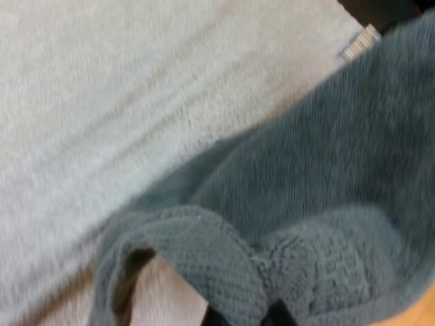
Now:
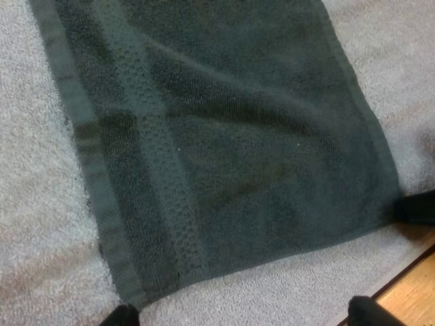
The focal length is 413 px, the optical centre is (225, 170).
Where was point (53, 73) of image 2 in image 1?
out of view
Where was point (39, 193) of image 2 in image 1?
out of view
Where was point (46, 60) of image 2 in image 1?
out of view
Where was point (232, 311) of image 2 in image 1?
out of view
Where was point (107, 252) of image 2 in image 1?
out of view
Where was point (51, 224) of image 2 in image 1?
out of view
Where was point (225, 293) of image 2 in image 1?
out of view
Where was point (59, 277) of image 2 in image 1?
out of view
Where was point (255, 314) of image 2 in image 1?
out of view
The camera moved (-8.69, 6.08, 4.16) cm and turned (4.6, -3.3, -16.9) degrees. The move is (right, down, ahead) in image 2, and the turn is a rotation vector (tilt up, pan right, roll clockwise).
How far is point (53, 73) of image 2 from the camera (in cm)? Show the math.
Same point in image 1: out of view, so can't triangulate
Depth by eye ≈ 30.1 cm
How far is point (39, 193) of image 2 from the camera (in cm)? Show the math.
Same point in image 1: out of view, so can't triangulate
Depth by eye ≈ 27.6 cm
